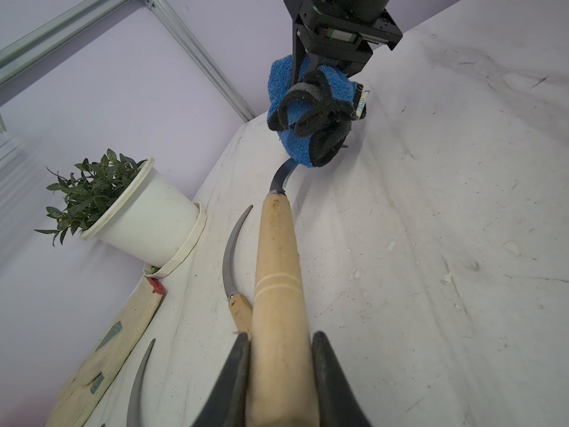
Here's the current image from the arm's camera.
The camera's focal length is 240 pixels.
Input: Which lies at a shorter distance from the camera: point (238,45) or point (510,122)?
Output: Point (510,122)
Input: If I'm looking through this camera, how far away is point (97,241)? [cm]
Output: 50.2 centimetres
Input: Work out whether point (335,323) or point (280,328) is the more distant one.
Output: Point (335,323)
Input: Identify whichever of point (62,99) and point (345,45) lies farther from the camera.
Output: Point (62,99)
Input: How far are point (238,45) and point (345,45) from each other? [cm]
Output: 53.9 centimetres
